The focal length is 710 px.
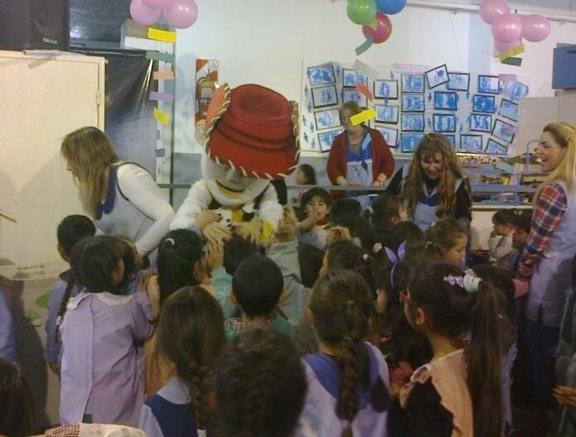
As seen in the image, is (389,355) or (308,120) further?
(308,120)

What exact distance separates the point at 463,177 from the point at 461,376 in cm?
172

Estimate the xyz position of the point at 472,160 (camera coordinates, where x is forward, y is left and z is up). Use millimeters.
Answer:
(6570, -1716, 536)

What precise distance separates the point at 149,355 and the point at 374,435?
93 centimetres

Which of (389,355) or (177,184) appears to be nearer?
(389,355)

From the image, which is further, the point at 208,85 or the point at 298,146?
the point at 208,85

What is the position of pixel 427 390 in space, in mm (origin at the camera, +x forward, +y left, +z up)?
(1849, -366, -450)

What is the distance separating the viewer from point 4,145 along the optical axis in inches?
126

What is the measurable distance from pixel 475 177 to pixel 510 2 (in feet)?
8.27

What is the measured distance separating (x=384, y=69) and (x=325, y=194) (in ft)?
11.2

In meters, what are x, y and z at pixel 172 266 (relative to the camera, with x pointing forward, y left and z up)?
(2.43, 0.40, -0.16)

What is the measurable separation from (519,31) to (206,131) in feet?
13.9

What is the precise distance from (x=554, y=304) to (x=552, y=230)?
33 centimetres

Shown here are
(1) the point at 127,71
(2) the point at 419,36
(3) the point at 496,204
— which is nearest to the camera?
(3) the point at 496,204

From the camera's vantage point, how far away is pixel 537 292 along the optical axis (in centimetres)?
306

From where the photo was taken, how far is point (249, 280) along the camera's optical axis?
6.94 feet

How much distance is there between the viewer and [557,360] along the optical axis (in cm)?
262

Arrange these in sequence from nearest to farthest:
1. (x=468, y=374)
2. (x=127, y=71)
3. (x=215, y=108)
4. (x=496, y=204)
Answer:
(x=468, y=374)
(x=215, y=108)
(x=496, y=204)
(x=127, y=71)

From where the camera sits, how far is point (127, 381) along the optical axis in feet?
7.72

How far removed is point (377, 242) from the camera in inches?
119

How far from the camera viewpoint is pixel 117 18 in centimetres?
617

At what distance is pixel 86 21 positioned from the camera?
19.9 ft

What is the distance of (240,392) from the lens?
3.86 ft
